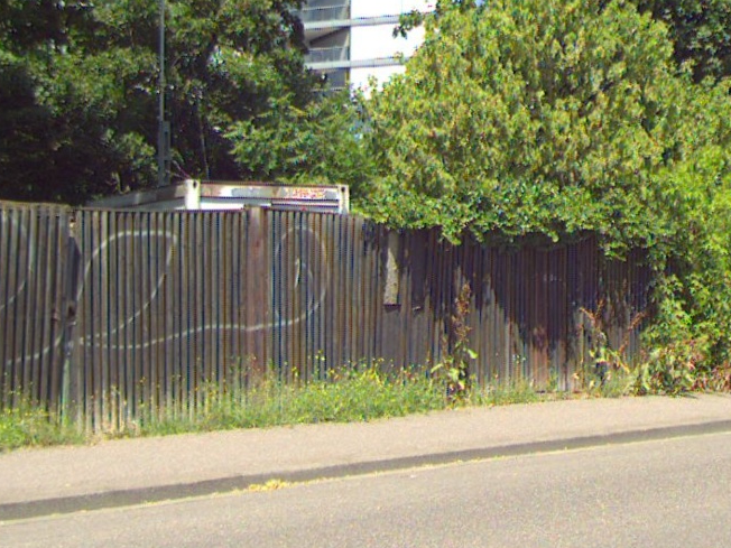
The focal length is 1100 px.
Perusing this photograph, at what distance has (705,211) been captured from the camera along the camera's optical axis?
15.1 metres

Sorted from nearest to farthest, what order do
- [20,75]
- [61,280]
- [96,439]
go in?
1. [96,439]
2. [61,280]
3. [20,75]

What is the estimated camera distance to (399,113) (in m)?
17.3

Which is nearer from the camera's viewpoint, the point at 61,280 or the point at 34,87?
the point at 61,280

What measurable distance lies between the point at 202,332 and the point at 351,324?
1776mm

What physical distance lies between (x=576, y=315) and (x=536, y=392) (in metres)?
1.64

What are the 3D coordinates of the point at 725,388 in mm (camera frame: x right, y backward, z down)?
(4429, -13485, 1344)

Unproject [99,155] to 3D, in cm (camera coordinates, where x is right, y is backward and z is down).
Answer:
(-657, -2743, -284)

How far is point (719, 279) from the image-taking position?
14.2m

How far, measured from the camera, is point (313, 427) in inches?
394

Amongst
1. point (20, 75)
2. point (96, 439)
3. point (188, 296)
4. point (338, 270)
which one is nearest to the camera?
point (96, 439)

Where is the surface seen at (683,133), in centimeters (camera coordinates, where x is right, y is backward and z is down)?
(476, -1635, -202)

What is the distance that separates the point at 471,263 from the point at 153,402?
4270 mm

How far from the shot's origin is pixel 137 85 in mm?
28939

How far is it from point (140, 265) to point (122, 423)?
1.44 m

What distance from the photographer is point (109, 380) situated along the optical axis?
1022cm

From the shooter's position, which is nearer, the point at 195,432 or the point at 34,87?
the point at 195,432

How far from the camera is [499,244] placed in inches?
515

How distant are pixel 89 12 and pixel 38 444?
66.8 ft

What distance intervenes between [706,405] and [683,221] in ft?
13.1

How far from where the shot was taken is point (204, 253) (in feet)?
35.4

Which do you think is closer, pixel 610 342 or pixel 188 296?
pixel 188 296

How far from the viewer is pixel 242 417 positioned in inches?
413
